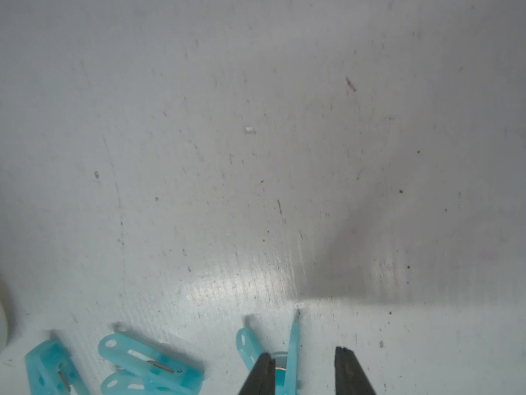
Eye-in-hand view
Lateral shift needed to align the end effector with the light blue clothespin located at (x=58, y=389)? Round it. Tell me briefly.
From here, 13 cm left.
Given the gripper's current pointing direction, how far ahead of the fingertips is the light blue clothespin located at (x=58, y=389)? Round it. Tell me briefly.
2 cm.
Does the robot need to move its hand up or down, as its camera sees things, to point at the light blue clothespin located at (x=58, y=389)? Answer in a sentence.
That's a move down.
